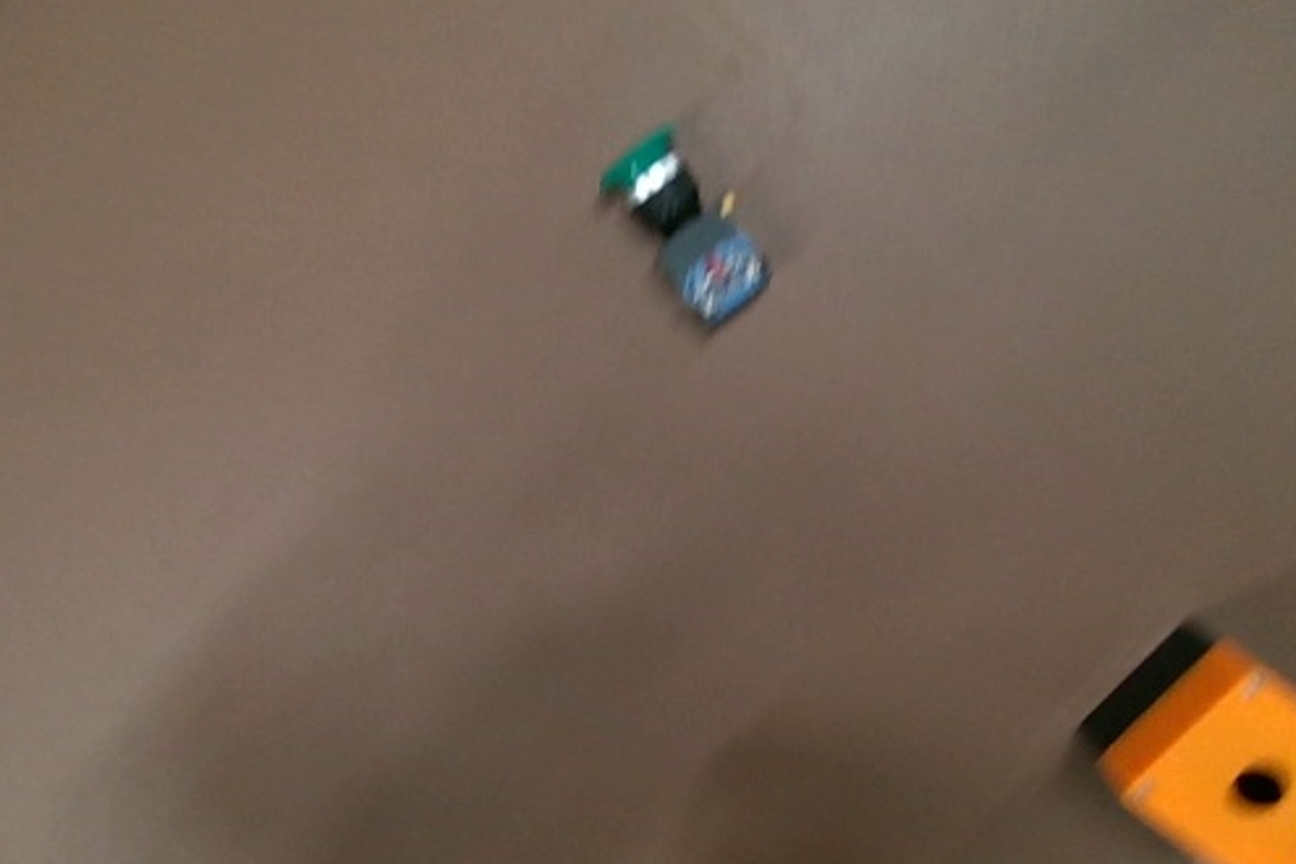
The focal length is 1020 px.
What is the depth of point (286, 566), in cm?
51.2
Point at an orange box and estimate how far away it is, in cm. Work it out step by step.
Position in the image: (1242, 771)
Edges: (1175, 840), (1292, 686)
Apparent size = √((1292 − 1175)² + (840 − 686)²) = 193 px
Real size ≈ 7.9 cm
Depth = focal length × real size ÷ apparent size = 1020 × 7.9 ÷ 193 = 41.8 cm
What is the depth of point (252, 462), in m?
0.50
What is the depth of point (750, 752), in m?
0.51
